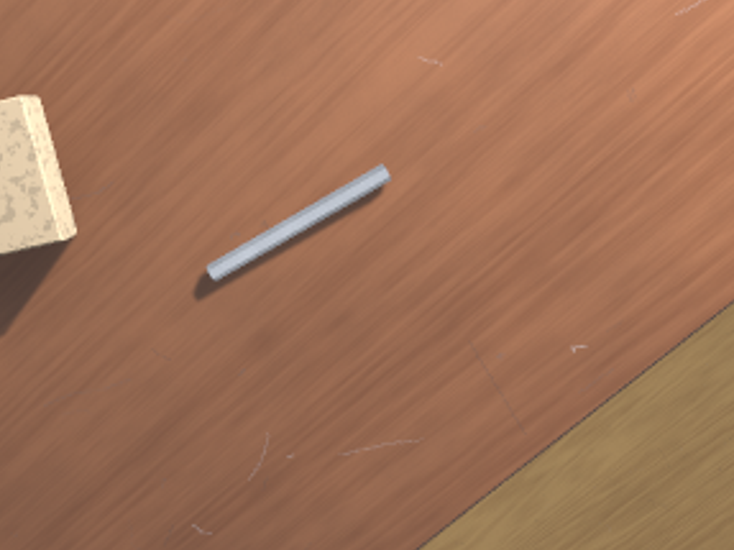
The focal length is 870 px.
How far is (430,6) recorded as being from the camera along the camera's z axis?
32.9 centimetres

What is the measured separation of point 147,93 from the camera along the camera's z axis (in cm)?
32.4

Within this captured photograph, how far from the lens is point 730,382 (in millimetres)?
1236

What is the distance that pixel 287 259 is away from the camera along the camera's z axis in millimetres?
340

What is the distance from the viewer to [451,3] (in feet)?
1.081

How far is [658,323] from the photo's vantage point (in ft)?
1.173

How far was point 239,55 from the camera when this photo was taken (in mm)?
325

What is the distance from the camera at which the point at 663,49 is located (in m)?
0.340
